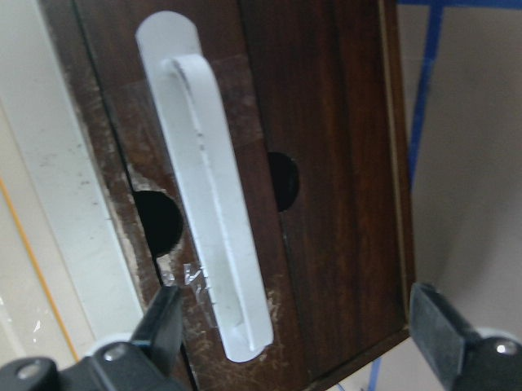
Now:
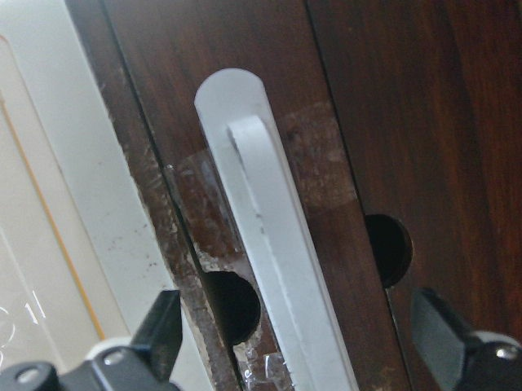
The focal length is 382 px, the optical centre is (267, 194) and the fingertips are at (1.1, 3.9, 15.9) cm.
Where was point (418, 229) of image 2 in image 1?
[304, 167]
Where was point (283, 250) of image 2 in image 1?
[219, 165]
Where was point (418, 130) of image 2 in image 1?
[309, 89]
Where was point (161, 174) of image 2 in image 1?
[100, 97]
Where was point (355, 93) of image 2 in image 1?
[266, 52]
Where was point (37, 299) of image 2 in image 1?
out of view
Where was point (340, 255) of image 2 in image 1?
[248, 183]
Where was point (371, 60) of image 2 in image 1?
[279, 27]
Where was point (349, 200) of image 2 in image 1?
[257, 139]
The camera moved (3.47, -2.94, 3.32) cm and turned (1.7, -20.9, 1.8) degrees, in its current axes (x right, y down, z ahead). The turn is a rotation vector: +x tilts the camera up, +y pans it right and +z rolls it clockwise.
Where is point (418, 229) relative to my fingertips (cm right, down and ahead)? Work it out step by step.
In image 1: (304, 167)
Lens distortion: small
With the camera's turn undone = (304, 167) rotated by (-1.7, 20.9, -1.8) degrees = (456, 172)
Parallax in y = 172 − 229 = -57 px
Pixels from centre = 172 − 194 = -22 px
Depth = (focal length × move down − pixels from centre × move ahead) / parallax = (382 × (-2.94) − (-22) × 3.32) / (-57) = (-1123.08 − (-73.04)) / (-57) = -1050.04 / (-57) = 18.4 cm
Right of the camera = (x − centre x) × depth / focal length = (418 − 267) × 18.4 / 382 = 7.3 cm
Down from the camera = (y − centre y) × depth / focal length = (229 − 194) × 18.4 / 382 = 1.7 cm
From the fingertips = (right, down, depth) − fingertips = (7.3, 1.7, 18.4) − (1.1, 3.9, 15.9) = (6.2, -2.2, 2.5) cm
Would closing now pinch that exact spot? no
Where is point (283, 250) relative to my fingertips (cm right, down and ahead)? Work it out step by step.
In image 1: (219, 165)
Lens distortion: small
With the camera's turn undone = (219, 165) rotated by (-1.7, 20.9, -1.8) degrees = (360, 175)
Parallax in x = 360 − 283 = 77 px
Pixels from centre = 360 − 267 = 93 px
Depth = (focal length × move right − pixels from centre × move ahead) / parallax = (382 × 3.47 − 93 × 3.32) / 77 = (1325.54 − 308.76) / 77 = 1016.78 / 77 = 13.2 cm
Right of the camera = (x − centre x) × depth / focal length = (283 − 267) × 13.2 / 382 = 0.6 cm
Down from the camera = (y − centre y) × depth / focal length = (250 − 194) × 13.2 / 382 = 1.9 cm
From the fingertips = (right, down, depth) − fingertips = (0.6, 1.9, 13.2) − (1.1, 3.9, 15.9) = (-0.5, -2.0, -2.7) cm
Would closing now pinch that exact spot? no
